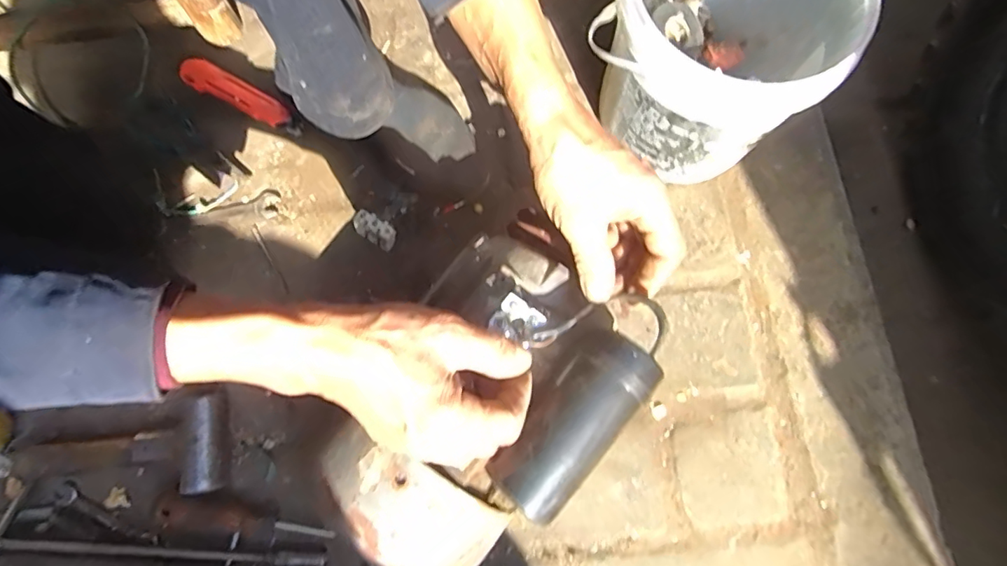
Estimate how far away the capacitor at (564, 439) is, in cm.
33.4
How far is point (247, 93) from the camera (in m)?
0.581
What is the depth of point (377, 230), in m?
0.540
